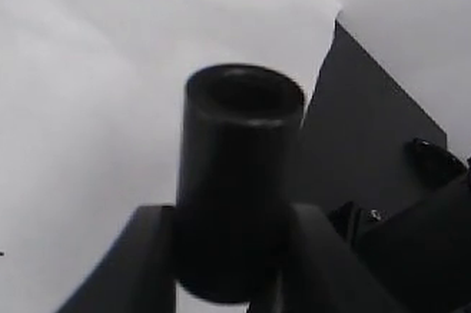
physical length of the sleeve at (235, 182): 3.7 cm
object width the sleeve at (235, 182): 1.6 cm
